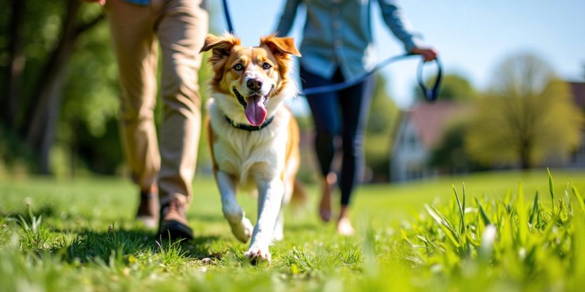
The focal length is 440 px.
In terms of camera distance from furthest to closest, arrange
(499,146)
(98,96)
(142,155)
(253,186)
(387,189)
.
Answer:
(499,146) > (387,189) > (98,96) > (142,155) > (253,186)

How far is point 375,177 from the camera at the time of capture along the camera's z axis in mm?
46737

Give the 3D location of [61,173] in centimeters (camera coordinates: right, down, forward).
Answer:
(-1406, 169, 2629)

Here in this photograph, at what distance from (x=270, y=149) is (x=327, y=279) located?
134cm

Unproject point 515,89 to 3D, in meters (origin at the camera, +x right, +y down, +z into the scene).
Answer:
(15.79, -4.00, 31.20)

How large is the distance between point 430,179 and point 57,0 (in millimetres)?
37025

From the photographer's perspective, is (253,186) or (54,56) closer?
(253,186)

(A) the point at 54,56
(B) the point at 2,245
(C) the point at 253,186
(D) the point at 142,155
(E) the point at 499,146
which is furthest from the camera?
(E) the point at 499,146

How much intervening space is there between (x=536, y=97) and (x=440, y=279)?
3336 cm

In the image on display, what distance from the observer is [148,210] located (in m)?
4.06

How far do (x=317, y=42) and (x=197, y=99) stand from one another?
1563 mm

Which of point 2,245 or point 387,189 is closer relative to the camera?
point 2,245

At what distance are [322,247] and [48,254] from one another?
1569mm

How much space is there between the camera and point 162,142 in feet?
10.9

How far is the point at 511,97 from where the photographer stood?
3130cm

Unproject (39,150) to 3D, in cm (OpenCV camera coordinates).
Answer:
(-920, 17, 1569)

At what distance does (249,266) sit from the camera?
2.19 metres

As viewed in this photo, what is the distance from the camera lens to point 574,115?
96.7 ft

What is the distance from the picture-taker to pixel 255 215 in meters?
5.59

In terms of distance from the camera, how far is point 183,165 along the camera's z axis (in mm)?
3278

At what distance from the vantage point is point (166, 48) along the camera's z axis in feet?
10.7

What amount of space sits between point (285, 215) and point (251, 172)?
10.5 feet

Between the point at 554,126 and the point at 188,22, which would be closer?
the point at 188,22
